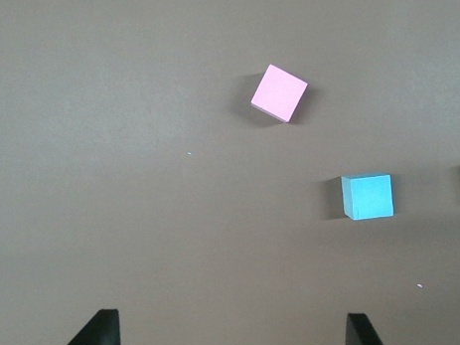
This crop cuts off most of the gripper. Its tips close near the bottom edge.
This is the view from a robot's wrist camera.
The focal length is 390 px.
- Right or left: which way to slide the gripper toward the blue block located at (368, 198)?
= right
